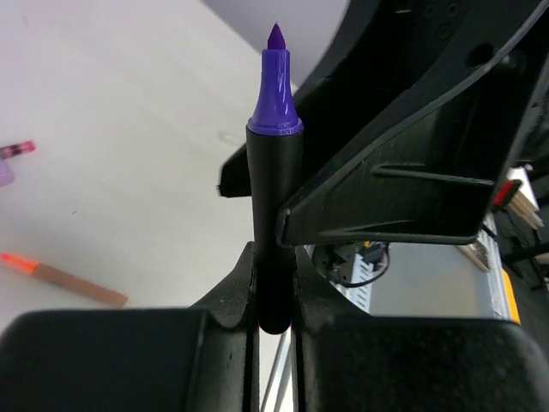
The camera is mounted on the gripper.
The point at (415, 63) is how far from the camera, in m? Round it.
0.14
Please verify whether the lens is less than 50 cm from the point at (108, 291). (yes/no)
Yes
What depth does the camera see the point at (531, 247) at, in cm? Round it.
314
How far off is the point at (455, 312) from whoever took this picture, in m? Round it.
0.64
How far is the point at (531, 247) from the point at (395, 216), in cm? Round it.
383
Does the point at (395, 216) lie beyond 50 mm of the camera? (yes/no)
Yes
